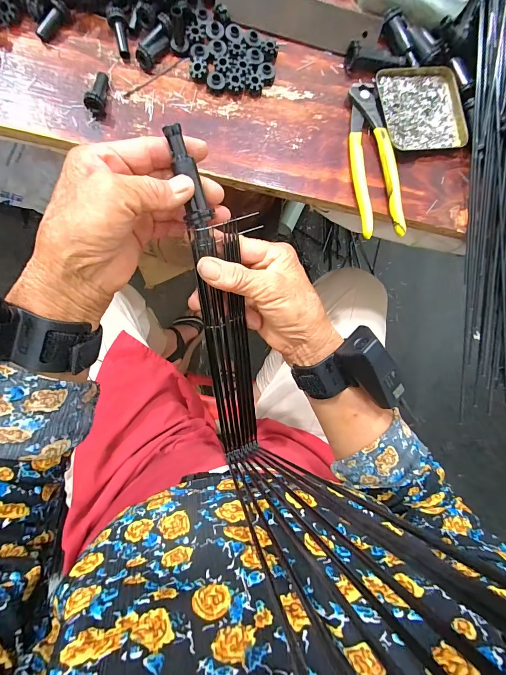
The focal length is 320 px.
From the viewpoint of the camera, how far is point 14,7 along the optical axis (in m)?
0.303

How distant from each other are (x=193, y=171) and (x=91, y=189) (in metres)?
0.077

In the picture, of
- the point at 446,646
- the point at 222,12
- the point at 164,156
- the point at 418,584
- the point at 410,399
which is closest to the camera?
the point at 446,646

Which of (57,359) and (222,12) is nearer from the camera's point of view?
(57,359)

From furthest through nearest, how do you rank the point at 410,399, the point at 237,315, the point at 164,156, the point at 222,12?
the point at 410,399, the point at 222,12, the point at 237,315, the point at 164,156

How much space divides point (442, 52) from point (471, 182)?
0.486 ft

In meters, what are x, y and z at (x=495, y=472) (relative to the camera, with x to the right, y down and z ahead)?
(0.851, 0.475, 1.102)

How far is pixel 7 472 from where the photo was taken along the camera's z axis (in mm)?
208

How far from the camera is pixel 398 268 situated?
1.099 metres

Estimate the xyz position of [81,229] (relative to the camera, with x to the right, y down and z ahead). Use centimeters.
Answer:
(-10.1, -6.4, 19.1)

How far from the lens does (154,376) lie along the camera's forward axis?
1.502 feet

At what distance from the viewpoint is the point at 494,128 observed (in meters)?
0.339

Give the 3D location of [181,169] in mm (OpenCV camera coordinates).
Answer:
(-52, -122, 235)

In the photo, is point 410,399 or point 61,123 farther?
point 410,399

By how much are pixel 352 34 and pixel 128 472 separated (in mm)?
560

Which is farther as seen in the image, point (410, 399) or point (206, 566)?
point (410, 399)

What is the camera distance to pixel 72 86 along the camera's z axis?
31.7 centimetres

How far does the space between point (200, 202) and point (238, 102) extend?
0.558 ft

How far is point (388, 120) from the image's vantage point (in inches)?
13.73

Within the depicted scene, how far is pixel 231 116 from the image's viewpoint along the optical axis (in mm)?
334

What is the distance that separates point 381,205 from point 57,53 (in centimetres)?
35.7

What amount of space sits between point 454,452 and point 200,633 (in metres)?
1.203

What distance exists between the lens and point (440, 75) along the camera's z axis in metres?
0.358
